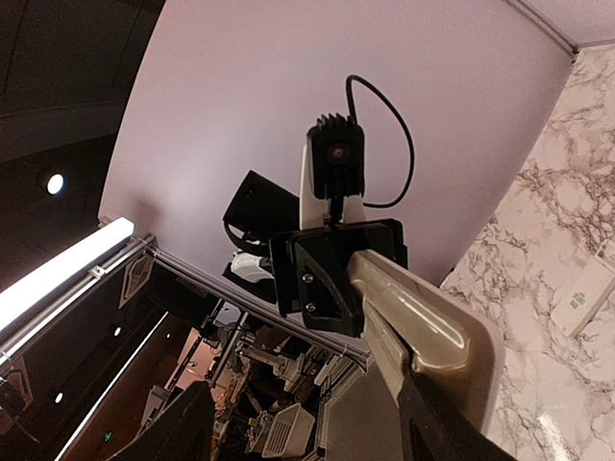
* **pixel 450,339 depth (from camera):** 8.5 cm
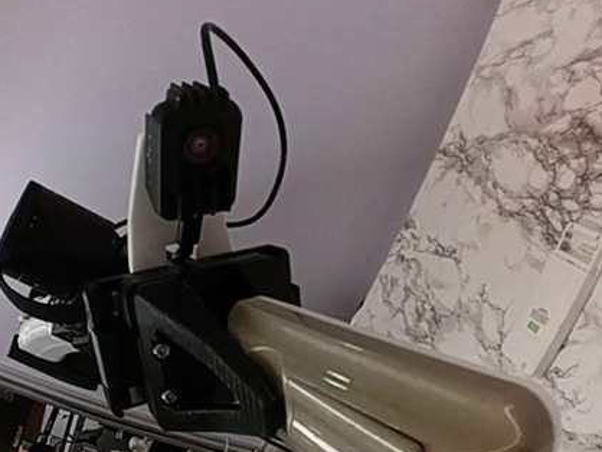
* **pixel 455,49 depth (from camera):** 77.0 cm
